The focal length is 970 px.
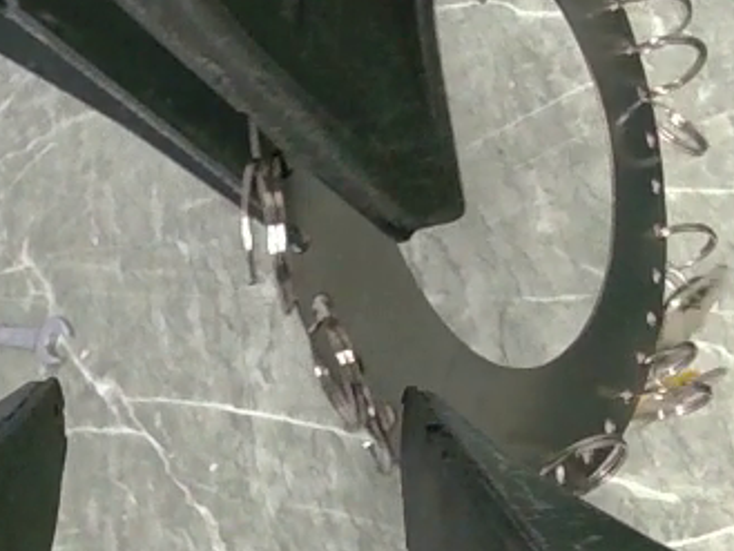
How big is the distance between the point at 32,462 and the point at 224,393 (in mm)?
422

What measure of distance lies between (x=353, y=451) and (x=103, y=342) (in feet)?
0.685

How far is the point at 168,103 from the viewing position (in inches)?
5.67

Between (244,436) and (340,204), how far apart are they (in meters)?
0.400

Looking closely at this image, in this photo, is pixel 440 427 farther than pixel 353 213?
No

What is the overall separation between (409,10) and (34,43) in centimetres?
5.5

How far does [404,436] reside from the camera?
0.461 feet

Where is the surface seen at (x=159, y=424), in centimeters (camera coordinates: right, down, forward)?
(-12.4, 8.9, 56.5)

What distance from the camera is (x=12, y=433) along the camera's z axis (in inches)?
4.52

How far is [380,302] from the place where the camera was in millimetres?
147

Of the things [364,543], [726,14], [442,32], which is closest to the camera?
[726,14]

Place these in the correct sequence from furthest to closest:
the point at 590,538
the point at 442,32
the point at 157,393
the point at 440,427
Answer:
the point at 157,393, the point at 442,32, the point at 440,427, the point at 590,538

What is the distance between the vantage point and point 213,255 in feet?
1.877

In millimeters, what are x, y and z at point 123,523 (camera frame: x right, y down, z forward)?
(-146, 148, 563)

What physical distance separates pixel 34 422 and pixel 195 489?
42.8 cm

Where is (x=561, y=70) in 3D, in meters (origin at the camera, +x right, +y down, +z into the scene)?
(0.091, -0.098, 0.472)

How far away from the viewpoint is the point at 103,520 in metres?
0.572

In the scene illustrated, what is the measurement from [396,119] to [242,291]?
0.424m

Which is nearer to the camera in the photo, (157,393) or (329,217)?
(329,217)

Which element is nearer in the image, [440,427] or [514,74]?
[440,427]

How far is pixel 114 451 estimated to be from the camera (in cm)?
58.1

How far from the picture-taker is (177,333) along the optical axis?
1.880ft

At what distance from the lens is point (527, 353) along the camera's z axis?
0.447 meters
